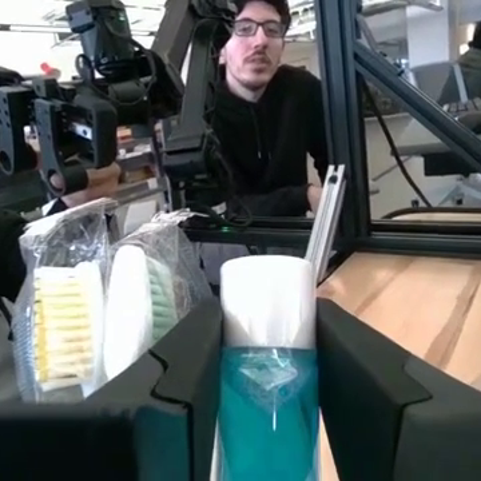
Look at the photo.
Assuming the white cap at pixel 267,281 stays put, should the white-capped teal tube at pixel 270,392 be carried down or up in the picture to reach it?
(A) down
(B) up

(B) up

Is the white cap at pixel 267,281 too wide relative to a 4 cm gripper opening?
(A) Yes
(B) No

(B) No

